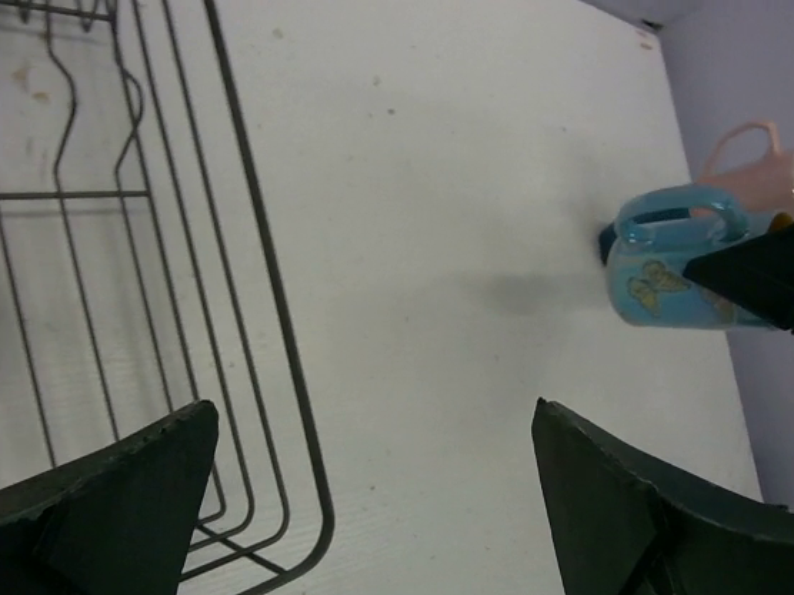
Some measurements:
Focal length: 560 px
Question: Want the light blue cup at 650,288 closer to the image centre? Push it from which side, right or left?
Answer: Right.

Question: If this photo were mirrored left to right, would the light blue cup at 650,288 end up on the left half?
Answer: Yes.

